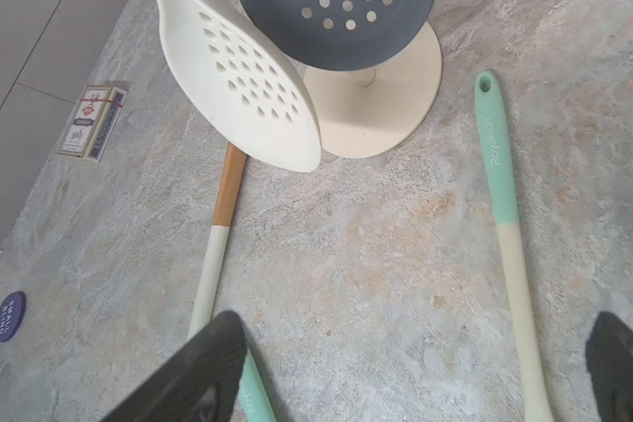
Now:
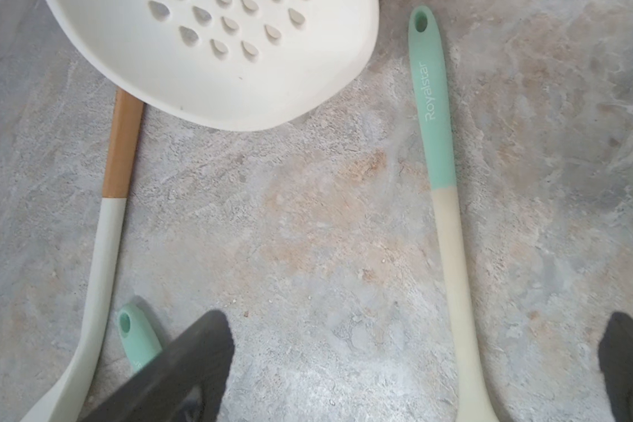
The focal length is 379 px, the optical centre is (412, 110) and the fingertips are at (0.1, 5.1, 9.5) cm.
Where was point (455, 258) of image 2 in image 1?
[519, 286]
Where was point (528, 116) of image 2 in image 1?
[581, 163]
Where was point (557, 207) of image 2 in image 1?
[611, 244]
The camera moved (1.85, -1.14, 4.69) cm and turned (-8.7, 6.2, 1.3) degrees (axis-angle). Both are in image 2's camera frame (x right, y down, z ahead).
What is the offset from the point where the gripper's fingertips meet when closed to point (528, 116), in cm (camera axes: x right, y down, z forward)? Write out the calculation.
Match in image 1: (581, 163)
Lens distortion: small, but non-square pixels can throw off triangulation
Estimated depth ≈ 21.8 cm
Right of the camera = (x - centre x) × depth / focal length = (528 - 412) × 21.8 / 379 = 6.7 cm
Down from the camera = (y - centre y) × depth / focal length = (116 - 110) × 21.8 / 379 = 0.3 cm
Offset = (right, down, depth) - fingertips = (6.7, 0.3, 21.8) - (0.1, 5.1, 9.5) = (6.6, -4.8, 12.3) cm
Between the fingers? no
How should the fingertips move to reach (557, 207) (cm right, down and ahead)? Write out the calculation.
Match in image 1: (611, 244)
Lens distortion: small, but non-square pixels can throw off triangulation
Estimated depth ≈ 20.5 cm
Right of the camera ≈ 7.8 cm
Down from the camera ≈ 4.9 cm
Offset = (right, down, depth) - fingertips = (7.8, 4.9, 20.5) - (0.1, 5.1, 9.5) = (7.7, -0.2, 11.0) cm
Between the fingers? no
